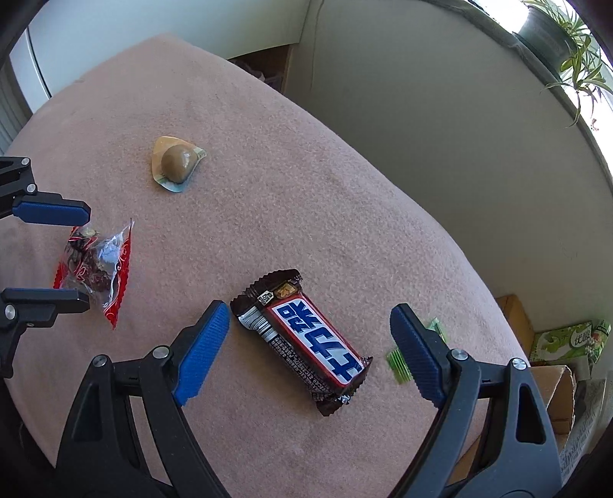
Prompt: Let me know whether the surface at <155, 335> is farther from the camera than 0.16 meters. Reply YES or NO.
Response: NO

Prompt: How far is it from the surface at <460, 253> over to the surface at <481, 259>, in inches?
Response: approx. 20.3 inches

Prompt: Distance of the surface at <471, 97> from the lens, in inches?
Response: approx. 12.3 inches

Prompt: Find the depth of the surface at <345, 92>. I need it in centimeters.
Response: approx. 51.5 centimeters

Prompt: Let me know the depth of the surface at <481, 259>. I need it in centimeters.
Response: approx. 53.3 centimeters

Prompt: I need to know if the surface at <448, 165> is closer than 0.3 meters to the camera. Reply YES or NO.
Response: NO

